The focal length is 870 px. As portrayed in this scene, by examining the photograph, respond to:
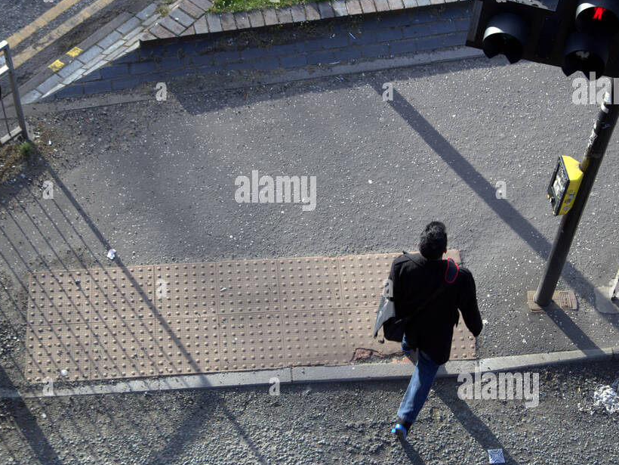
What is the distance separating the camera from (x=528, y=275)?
789 cm

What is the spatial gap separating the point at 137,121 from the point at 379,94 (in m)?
2.53

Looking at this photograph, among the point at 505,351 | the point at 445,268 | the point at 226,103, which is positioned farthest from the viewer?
the point at 226,103

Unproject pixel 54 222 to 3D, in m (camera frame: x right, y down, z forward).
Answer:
(-2.38, -0.09, 8.05)

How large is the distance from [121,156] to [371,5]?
330 cm

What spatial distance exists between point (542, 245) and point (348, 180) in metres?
1.91

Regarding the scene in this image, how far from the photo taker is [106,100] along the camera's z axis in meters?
9.07

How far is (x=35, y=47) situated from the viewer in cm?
982

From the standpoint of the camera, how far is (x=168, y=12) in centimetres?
986

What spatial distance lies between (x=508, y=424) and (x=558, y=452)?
1.36 feet

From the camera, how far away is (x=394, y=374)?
7.14m

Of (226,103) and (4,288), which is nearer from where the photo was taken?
(4,288)

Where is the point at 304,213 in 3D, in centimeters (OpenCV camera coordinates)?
(-5, -18, 825)

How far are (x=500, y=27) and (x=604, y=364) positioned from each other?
10.6 feet

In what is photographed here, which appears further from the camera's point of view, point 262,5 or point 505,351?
point 262,5

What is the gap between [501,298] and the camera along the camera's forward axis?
7.72 m

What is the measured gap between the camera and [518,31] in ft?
18.1

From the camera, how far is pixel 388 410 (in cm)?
697

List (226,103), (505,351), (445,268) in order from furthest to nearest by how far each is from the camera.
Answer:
(226,103) > (505,351) > (445,268)

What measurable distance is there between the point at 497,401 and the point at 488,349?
0.48 meters

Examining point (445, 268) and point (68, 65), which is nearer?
point (445, 268)

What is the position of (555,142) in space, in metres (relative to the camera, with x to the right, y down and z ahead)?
(2.46, -0.90, 8.85)

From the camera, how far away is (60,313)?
24.4 ft
